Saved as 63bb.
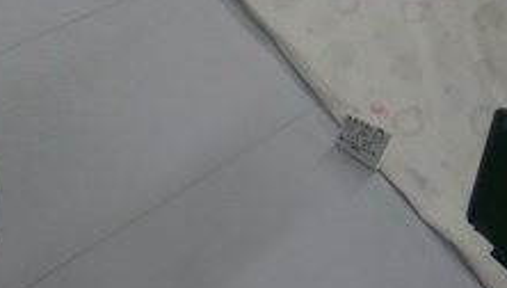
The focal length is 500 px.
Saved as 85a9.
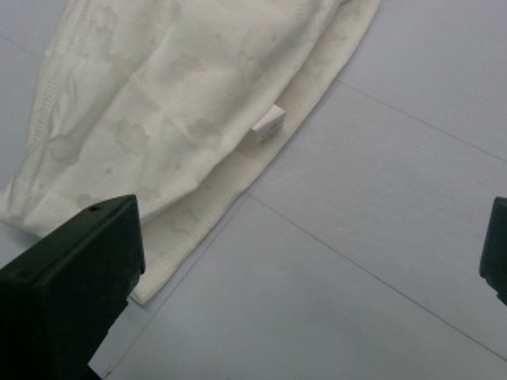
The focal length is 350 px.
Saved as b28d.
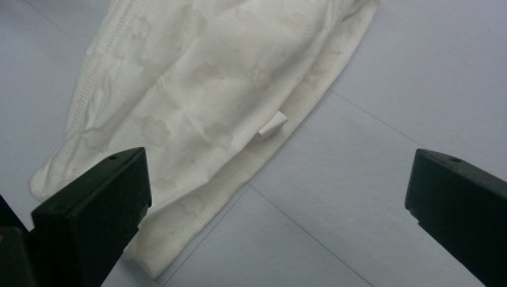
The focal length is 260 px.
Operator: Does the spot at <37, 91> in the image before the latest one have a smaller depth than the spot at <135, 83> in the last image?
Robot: No
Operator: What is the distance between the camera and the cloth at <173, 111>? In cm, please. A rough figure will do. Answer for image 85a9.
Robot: Approx. 17 centimetres
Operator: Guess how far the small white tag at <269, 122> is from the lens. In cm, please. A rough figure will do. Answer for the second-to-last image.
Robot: Approx. 18 centimetres
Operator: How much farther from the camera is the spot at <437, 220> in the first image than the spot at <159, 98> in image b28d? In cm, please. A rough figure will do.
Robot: 6 centimetres
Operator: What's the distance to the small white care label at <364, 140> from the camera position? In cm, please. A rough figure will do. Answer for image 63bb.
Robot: Approx. 20 centimetres
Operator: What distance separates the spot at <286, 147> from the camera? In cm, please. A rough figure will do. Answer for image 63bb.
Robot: Approx. 21 centimetres
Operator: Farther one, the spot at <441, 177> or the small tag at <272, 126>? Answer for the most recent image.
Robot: The small tag at <272, 126>
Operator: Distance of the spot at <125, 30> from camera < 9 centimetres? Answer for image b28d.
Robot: No
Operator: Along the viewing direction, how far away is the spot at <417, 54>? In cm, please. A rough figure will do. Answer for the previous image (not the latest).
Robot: Approx. 21 centimetres
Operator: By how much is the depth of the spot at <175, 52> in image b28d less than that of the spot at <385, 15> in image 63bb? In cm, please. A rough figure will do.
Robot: 11 centimetres
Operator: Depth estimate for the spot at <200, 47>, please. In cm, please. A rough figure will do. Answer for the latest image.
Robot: Approx. 15 centimetres
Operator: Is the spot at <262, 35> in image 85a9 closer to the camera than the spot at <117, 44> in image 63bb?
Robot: Yes
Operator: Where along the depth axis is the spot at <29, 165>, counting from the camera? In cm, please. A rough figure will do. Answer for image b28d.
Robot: Approx. 17 centimetres
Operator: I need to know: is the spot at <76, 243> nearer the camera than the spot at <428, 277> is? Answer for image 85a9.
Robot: Yes
